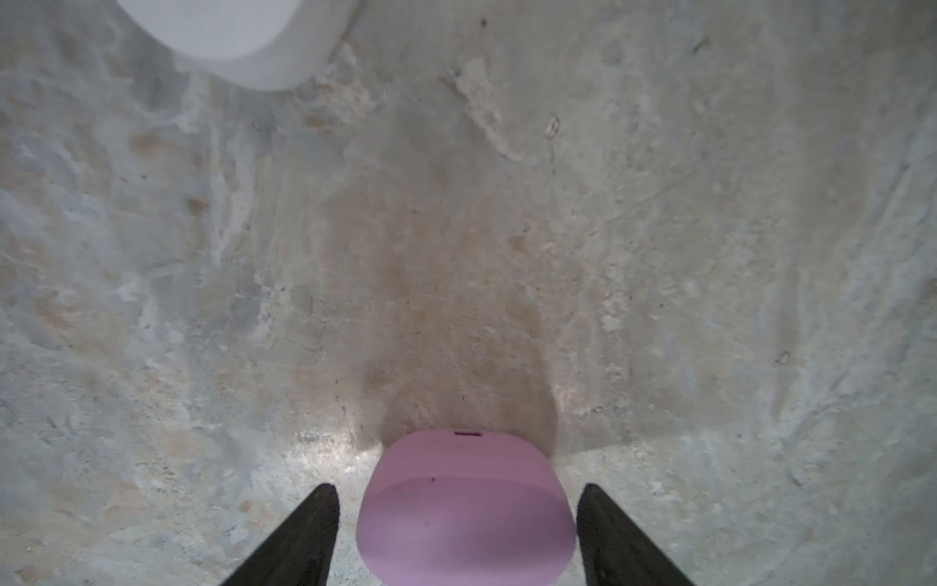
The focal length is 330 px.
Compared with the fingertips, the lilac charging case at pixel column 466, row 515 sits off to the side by 0.5 centimeters to the right.
